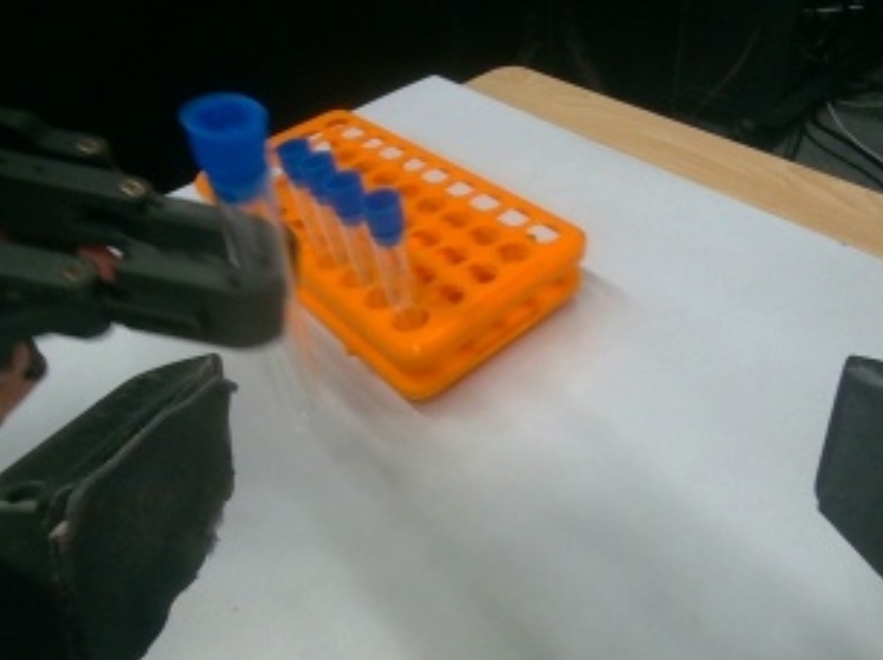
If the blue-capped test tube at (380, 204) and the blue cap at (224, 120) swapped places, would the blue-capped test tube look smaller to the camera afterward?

no

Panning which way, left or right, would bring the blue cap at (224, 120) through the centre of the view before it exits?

left

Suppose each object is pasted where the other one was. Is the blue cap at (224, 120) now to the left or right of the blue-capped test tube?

right

